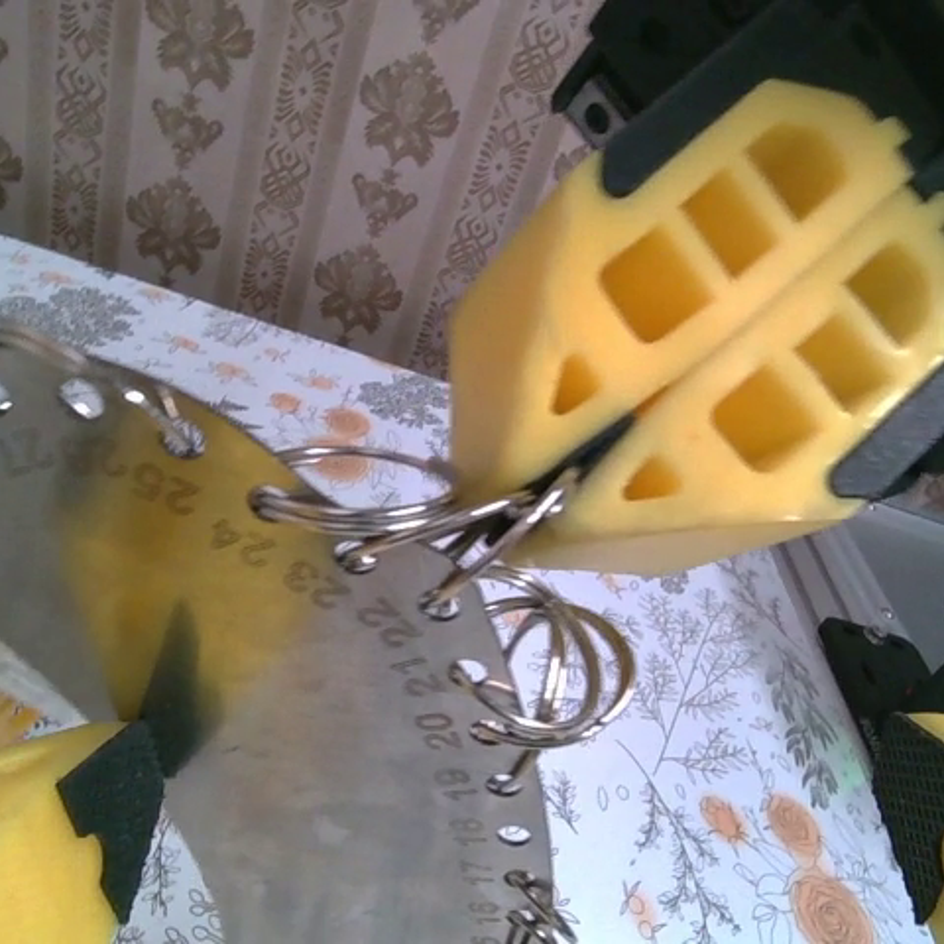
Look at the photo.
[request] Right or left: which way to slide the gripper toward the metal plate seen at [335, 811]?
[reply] left
